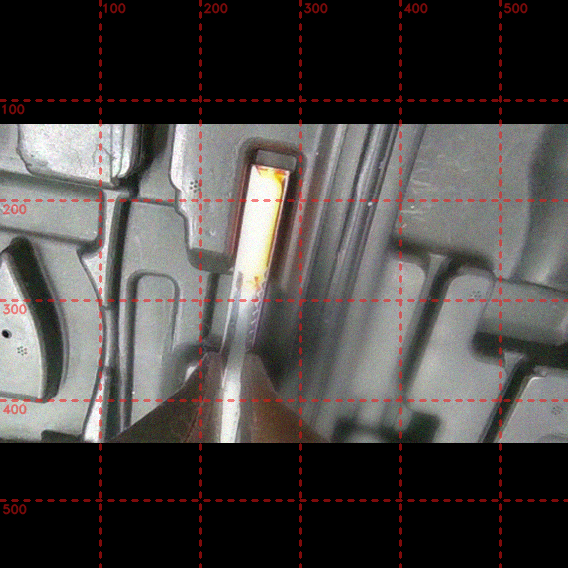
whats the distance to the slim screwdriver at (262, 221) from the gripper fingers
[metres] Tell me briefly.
Looks like 0.050 m.
